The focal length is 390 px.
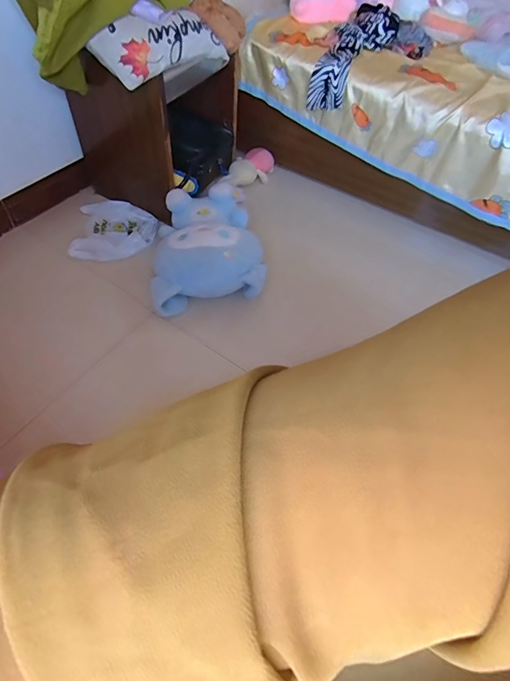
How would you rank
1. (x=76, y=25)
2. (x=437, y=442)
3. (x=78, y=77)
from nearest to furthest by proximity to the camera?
(x=437, y=442) → (x=76, y=25) → (x=78, y=77)

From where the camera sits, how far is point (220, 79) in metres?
1.375

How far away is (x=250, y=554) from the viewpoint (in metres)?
0.096

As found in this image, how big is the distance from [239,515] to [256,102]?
173.6 centimetres

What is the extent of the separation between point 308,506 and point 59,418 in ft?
3.584

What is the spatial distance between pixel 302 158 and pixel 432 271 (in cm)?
70.1

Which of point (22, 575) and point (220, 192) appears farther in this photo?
point (220, 192)

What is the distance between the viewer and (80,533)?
0.101 meters

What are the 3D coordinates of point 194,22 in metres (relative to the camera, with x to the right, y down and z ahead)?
(-0.172, -0.905, 1.063)

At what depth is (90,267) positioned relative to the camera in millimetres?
1254

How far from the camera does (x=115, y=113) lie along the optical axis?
1.196 meters

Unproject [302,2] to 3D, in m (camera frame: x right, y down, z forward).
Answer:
(0.185, -1.315, 1.463)

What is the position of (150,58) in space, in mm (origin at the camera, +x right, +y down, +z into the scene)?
(-274, -736, 979)

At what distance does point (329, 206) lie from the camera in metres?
1.653

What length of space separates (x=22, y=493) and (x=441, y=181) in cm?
152.4

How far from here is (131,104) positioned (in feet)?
3.726

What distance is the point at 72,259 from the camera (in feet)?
4.146

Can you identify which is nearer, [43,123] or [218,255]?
[218,255]

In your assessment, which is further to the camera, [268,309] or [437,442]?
[268,309]

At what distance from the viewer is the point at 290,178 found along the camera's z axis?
1676 millimetres

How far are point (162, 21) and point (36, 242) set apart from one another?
0.777 metres

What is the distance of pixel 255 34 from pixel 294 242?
77.4 centimetres

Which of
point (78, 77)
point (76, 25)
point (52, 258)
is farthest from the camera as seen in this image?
point (52, 258)
